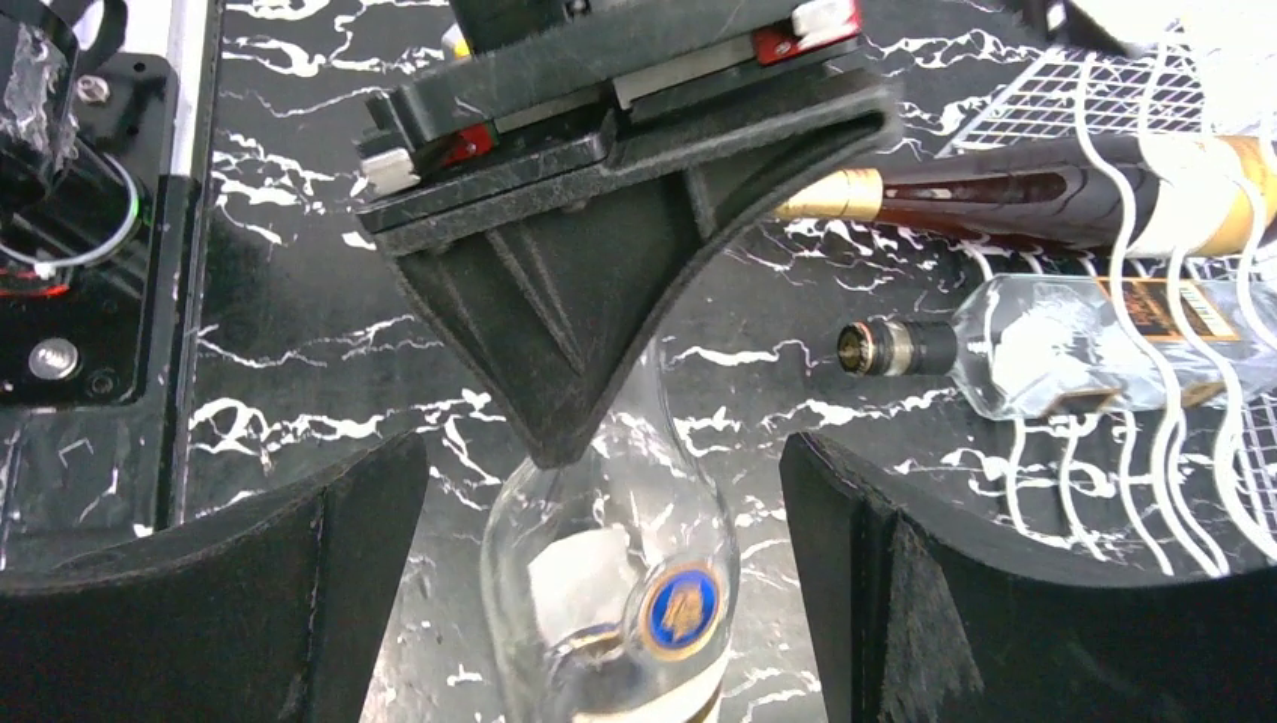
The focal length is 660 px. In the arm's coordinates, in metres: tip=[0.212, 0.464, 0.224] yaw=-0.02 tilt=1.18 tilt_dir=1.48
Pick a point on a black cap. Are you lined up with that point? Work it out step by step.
Black cap: pixel (884, 347)
Going straight down, the gripper lands at: (555, 518)
Offset right in the image ≈ 0.160 m
Offset up in the image ≈ 0.080 m
Image right, in the arm's axes = (cos(yaw), sin(yaw)) = (cos(-0.02), sin(-0.02)) = (1.000, -0.020)
Image up, in the arm's axes = (-sin(yaw), cos(yaw)) = (0.020, 1.000)
Move = offset right * image right + offset up * image up = 0.160 * (1.000, -0.020) + 0.080 * (0.020, 1.000) = (0.162, 0.077) m
Target = tip + move = (0.212, 0.464) + (0.162, 0.077) = (0.374, 0.541) m
Distance to move = sqrt(0.162^2 + 0.077^2) = 0.179 m
Lined up (within 0.02 m)? 0.179 >= 0.02, so no
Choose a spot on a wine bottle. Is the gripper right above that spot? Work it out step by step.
Wine bottle: pixel (1039, 357)
Going straight down, the gripper lands at: (555, 518)
Offset right in the image ≈ 0.252 m
Offset up in the image ≈ 0.080 m
Image right, in the arm's axes = (cos(yaw), sin(yaw)) = (cos(-0.02), sin(-0.02)) = (1.000, -0.020)
Image up, in the arm's axes = (-sin(yaw), cos(yaw)) = (0.020, 1.000)
Move = offset right * image right + offset up * image up = 0.252 * (1.000, -0.020) + 0.080 * (0.020, 1.000) = (0.254, 0.075) m
Target = tip + move = (0.212, 0.464) + (0.254, 0.075) = (0.466, 0.539) m
Distance to move = sqrt(0.254^2 + 0.075^2) = 0.265 m
Lined up (within 0.02 m)? 0.265 >= 0.02, so no
